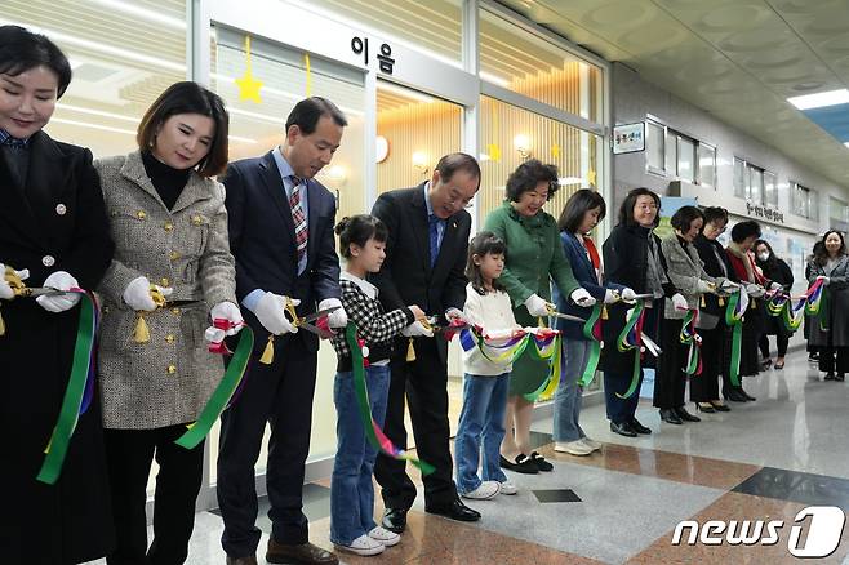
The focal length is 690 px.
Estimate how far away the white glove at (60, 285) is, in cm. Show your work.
Edges: (35, 298), (80, 298)
True span ≈ 9.7 cm
Span in the image = 80 - 35 = 45 px
Depth = focal length · true span / span in the image = 690 · 9.7 / 45 = 148.7 cm
